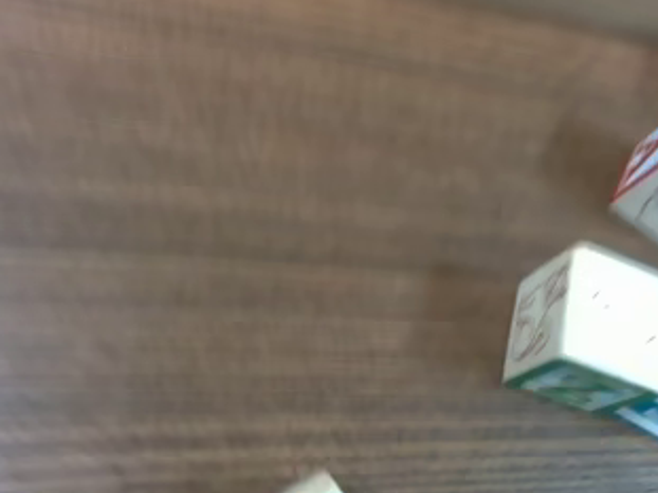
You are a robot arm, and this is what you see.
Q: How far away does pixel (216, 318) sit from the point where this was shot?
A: I'd say 0.174 meters.
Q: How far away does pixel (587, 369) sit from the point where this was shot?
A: I'd say 0.162 meters.
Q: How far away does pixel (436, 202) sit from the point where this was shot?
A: I'd say 0.204 meters.
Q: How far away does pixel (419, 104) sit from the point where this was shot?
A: I'd say 0.217 meters.
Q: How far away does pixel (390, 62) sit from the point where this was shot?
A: I'd say 0.220 meters.
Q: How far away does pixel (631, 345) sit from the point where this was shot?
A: I'd say 0.163 meters.
